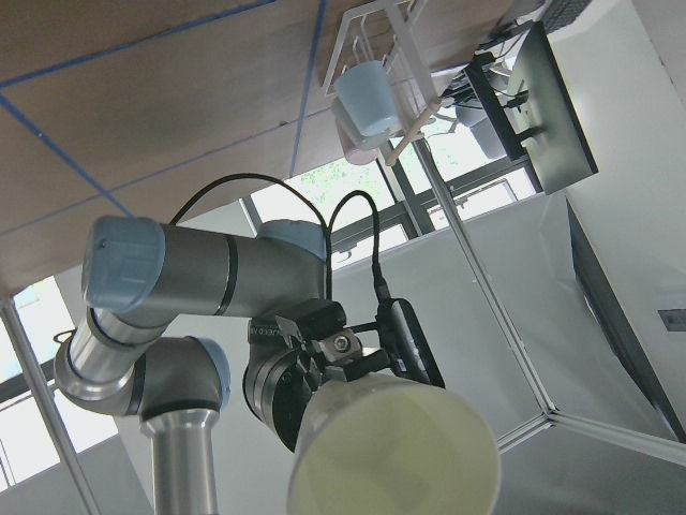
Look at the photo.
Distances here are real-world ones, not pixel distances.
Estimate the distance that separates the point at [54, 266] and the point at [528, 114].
roughly 120.0 centimeters
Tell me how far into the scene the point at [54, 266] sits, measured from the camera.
roughly 119.8 centimeters
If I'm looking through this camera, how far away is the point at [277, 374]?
roughly 46.3 centimeters
